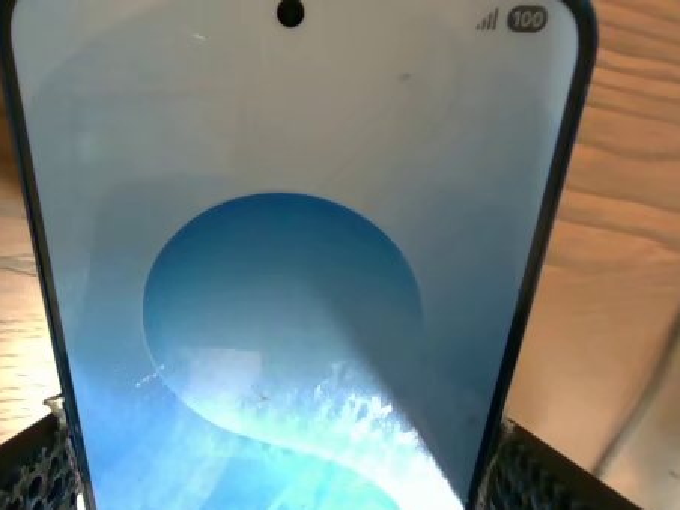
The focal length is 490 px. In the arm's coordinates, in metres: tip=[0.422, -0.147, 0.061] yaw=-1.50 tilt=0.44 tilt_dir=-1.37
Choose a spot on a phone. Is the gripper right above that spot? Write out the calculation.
Phone: pixel (294, 155)
Going straight down, the gripper lands at: (281, 444)
Offset right in the image ≈ -0.002 m
Offset up in the image ≈ 0.057 m
Image right, in the arm's axes = (cos(yaw), sin(yaw)) = (cos(-1.50), sin(-1.50)) = (0.071, -0.997)
Image up, in the arm's axes = (-sin(yaw), cos(yaw)) = (0.997, 0.071)
Move = offset right · image right + offset up · image up = -0.002 · (0.071, -0.997) + 0.057 · (0.997, 0.071) = (0.057, 0.006) m
New position = tip + move = (0.422, -0.147) + (0.057, 0.006) = (0.479, -0.141) m
Length of the move = √(0.057² + 0.006²) = 0.057 m
Lined up (within 0.02 m)? 0.057 ≥ 0.02, so no
